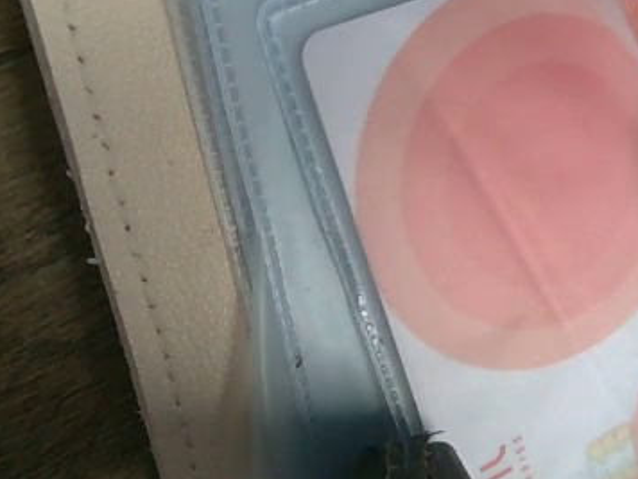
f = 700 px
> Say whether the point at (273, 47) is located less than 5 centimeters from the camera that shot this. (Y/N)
N
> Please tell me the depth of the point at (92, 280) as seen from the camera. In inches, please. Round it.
about 3 inches
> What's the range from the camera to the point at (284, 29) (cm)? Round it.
about 8 centimeters
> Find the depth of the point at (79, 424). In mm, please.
about 84 millimeters
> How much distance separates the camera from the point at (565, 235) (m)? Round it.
about 0.09 meters
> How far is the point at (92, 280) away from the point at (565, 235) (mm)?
about 61 millimeters
